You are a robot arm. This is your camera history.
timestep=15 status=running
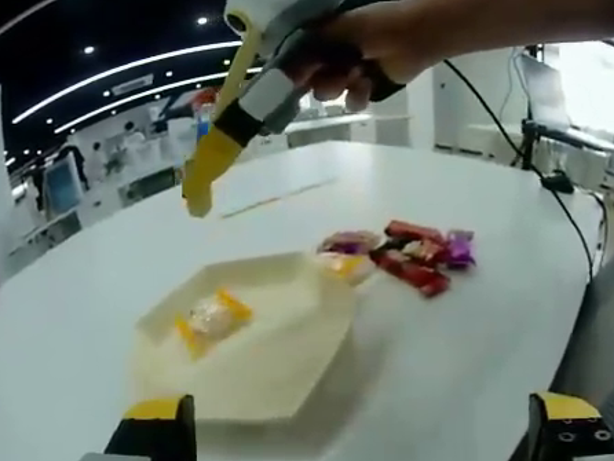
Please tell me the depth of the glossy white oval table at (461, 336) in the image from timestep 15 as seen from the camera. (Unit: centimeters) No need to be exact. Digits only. 21
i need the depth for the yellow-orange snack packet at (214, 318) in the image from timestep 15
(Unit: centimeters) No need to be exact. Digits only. 25
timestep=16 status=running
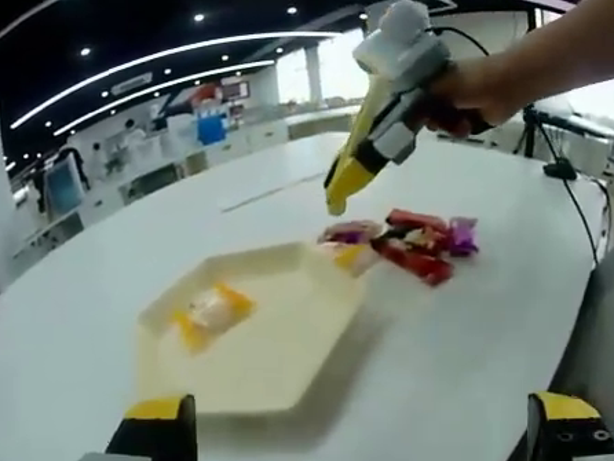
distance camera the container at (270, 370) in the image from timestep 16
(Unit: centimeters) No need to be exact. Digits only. 20
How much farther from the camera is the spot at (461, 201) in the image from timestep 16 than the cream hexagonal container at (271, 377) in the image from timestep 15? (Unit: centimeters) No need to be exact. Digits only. 22
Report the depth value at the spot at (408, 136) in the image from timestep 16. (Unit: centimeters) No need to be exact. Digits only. 23
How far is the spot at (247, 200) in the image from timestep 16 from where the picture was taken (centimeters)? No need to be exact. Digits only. 61
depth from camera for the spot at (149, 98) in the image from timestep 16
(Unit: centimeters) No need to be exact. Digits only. 549
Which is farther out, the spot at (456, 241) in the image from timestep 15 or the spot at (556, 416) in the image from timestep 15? spot at (456, 241) in the image from timestep 15
